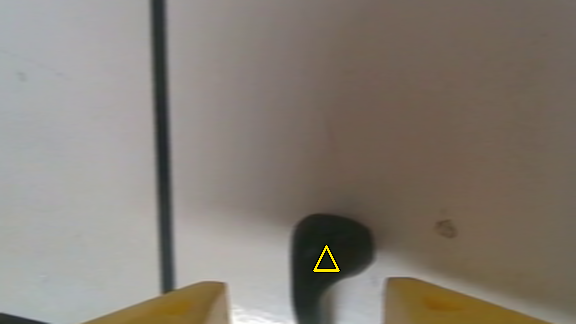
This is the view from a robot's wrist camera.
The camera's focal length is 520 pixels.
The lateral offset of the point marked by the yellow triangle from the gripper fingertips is 0.004 metres to the right.
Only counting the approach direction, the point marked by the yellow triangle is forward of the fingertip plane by 0.010 metres.
